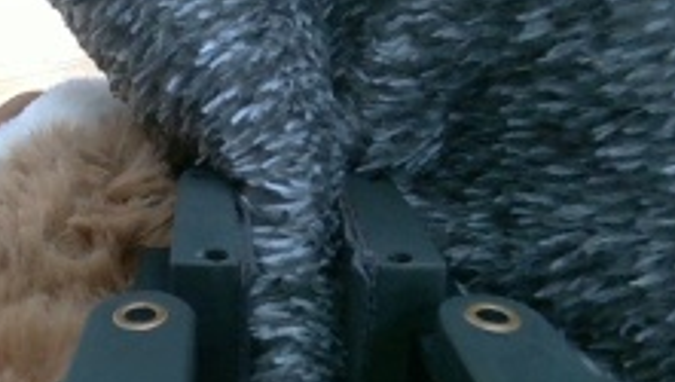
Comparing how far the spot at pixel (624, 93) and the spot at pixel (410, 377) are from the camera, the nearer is the spot at pixel (410, 377).
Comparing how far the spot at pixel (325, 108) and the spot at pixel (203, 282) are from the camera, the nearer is the spot at pixel (203, 282).
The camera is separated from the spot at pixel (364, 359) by 9 cm.
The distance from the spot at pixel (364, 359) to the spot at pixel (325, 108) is 4 cm.
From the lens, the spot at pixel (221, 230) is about 9 cm away.
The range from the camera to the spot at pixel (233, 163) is 10 cm.
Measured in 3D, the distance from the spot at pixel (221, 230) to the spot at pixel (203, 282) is 1 cm.
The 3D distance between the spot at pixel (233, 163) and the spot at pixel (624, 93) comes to 6 cm.
